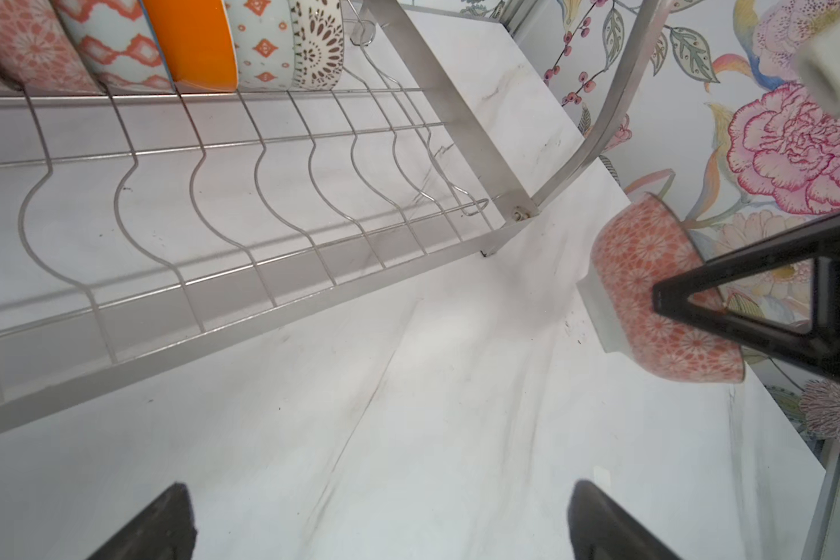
(1) Sliding the rack at [116, 233] straight sideways out of the frame, which way is the longer trip, left or right?
Solution: right
(2) If this picture were projected onto a translucent screen, which side would the rack at [116, 233] be on for someone watching from behind it: right or left?
Solution: right
